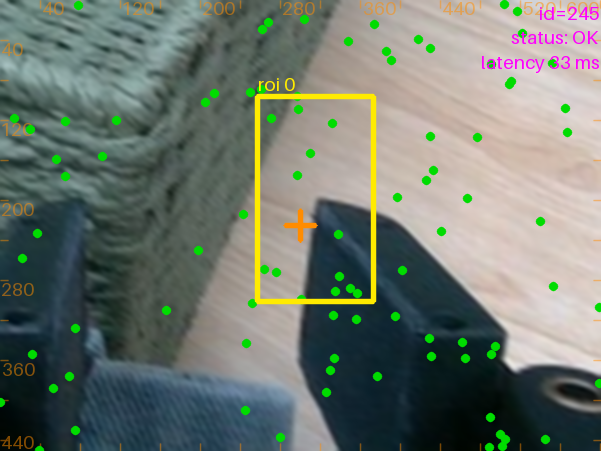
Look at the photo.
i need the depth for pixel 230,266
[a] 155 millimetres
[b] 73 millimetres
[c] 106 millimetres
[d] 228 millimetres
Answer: d
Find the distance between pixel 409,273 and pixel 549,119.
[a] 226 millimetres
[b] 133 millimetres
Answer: a
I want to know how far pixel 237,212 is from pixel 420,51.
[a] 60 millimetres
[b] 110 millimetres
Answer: b
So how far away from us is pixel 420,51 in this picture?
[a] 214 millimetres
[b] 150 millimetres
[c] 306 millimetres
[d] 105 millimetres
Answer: c
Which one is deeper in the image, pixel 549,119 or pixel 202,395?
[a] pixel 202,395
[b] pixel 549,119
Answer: b
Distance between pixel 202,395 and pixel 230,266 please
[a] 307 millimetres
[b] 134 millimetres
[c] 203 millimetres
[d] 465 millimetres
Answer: b
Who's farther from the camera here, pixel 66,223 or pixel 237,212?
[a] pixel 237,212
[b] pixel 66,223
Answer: a
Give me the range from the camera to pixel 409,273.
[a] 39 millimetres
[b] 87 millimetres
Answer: b
